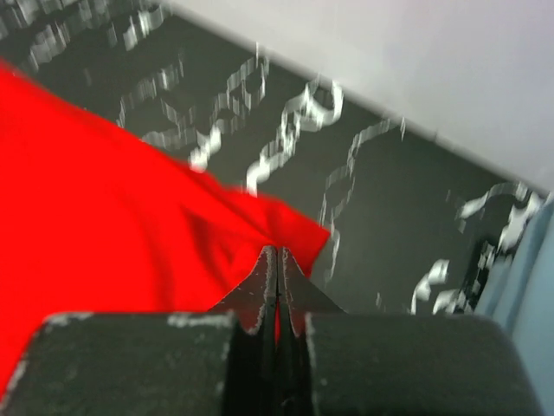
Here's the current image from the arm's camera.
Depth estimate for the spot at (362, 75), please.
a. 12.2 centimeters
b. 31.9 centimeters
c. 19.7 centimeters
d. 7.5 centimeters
c.
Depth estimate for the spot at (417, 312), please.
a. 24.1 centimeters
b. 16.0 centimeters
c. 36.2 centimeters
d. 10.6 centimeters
b.
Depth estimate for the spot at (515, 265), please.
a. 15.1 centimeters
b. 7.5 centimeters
a.
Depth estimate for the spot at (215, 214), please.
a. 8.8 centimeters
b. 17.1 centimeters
b.
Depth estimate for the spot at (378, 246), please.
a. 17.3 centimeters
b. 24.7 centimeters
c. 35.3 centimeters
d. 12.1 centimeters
a.
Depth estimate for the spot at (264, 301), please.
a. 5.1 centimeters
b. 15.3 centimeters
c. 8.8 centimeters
c.
